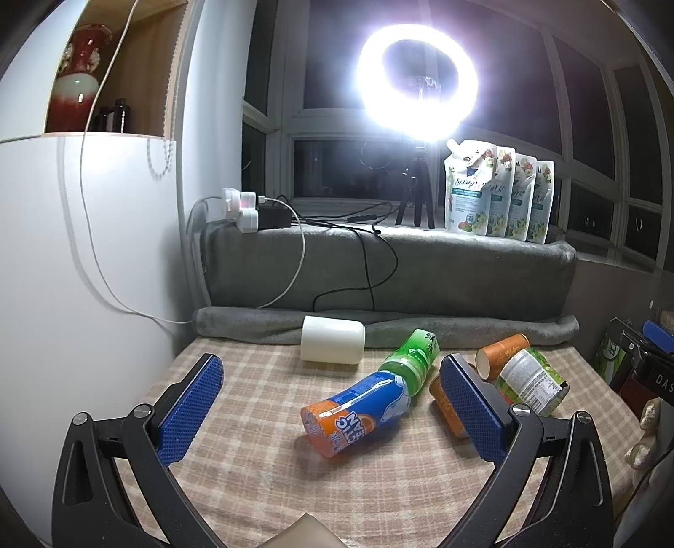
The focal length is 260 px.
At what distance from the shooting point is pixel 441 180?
108.4cm

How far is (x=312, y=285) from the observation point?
468 mm

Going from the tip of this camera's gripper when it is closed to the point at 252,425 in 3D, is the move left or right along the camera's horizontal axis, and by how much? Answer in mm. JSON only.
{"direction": "left", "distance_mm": 99}

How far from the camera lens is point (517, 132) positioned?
3.030ft

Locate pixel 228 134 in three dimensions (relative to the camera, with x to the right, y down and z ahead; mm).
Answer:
(-282, -393, 578)

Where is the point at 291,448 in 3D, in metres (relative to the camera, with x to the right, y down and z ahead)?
(-0.047, 0.193, 0.250)

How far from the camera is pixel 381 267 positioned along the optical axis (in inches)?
17.39

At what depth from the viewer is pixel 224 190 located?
42.1 centimetres

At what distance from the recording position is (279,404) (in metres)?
0.317

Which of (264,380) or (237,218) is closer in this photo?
(264,380)

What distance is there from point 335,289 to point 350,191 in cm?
82.6

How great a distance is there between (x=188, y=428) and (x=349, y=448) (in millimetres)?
243

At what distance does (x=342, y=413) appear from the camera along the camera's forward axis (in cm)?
24.1

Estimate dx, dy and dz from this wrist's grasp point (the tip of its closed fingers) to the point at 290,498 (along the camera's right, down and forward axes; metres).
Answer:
(-0.042, 0.183, 0.057)

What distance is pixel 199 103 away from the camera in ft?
1.371

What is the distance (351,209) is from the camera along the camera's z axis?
1141 millimetres

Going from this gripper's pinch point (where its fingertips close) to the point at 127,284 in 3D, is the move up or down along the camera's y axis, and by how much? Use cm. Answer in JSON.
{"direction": "up", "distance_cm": 2.8}

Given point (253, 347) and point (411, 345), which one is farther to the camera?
point (253, 347)

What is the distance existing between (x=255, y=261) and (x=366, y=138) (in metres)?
0.867

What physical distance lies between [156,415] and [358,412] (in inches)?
8.81

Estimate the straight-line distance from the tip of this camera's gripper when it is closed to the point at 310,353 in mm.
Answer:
262

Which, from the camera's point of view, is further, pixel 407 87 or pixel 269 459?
pixel 407 87

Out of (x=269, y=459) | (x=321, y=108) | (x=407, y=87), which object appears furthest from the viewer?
(x=321, y=108)

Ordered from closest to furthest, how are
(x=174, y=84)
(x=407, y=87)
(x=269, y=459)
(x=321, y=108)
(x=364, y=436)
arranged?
(x=269, y=459), (x=364, y=436), (x=174, y=84), (x=407, y=87), (x=321, y=108)

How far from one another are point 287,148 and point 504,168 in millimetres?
914

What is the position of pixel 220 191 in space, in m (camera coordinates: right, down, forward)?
(-0.287, -0.227, 0.595)

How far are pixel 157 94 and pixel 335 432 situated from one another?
0.630 m
